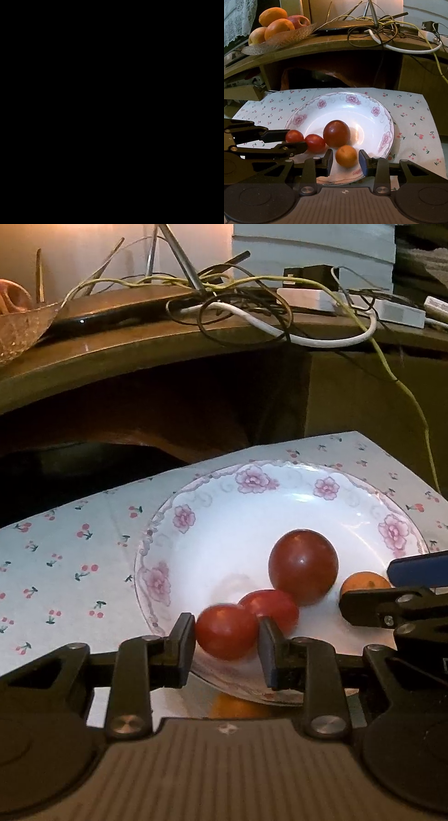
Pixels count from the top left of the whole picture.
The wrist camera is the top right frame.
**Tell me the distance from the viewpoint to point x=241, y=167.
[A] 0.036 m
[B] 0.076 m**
B

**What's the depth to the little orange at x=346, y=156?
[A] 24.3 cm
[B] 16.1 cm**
B

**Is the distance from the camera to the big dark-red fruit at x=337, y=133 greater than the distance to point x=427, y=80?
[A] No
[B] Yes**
A

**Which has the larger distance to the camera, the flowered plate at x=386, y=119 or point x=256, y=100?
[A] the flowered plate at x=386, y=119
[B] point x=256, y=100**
B

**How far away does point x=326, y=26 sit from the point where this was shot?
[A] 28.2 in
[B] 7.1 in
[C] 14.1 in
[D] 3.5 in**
C

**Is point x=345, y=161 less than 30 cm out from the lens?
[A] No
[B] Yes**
B

